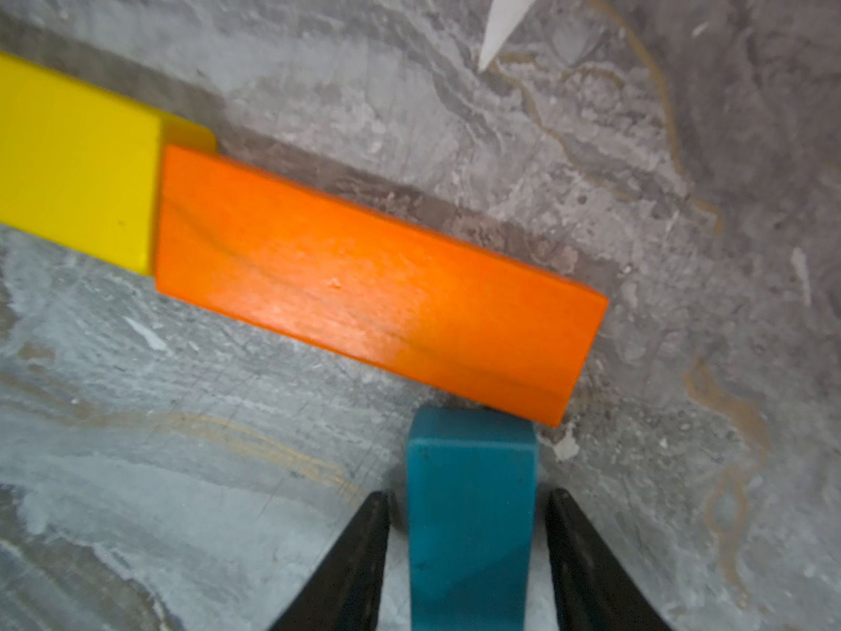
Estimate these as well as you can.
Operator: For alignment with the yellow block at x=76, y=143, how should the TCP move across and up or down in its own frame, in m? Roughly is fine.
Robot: Left: 0.07 m / up: 0.08 m
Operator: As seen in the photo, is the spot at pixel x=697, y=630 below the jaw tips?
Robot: Yes
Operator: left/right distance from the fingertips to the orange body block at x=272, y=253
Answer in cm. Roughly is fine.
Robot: Left: 4 cm
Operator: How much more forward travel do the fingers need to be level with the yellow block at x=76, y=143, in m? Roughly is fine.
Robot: About 0.01 m
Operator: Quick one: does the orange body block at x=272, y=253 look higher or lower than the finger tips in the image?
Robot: Higher
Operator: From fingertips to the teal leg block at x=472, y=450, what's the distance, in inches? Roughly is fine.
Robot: About 1 in
